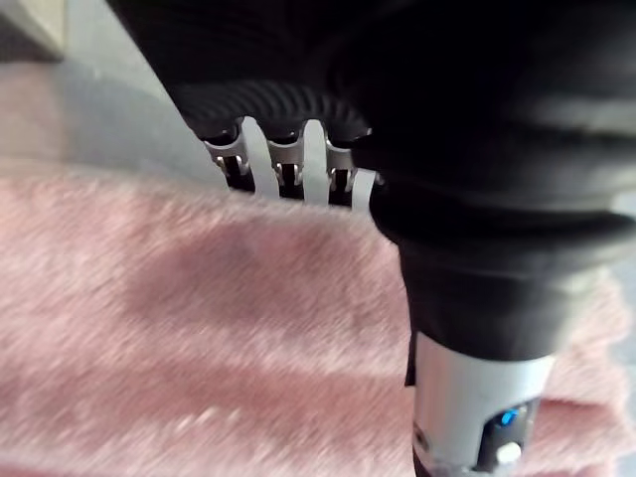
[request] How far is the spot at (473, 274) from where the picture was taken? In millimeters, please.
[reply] 61
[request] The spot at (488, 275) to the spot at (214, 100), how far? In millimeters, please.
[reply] 83
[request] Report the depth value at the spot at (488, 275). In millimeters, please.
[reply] 60
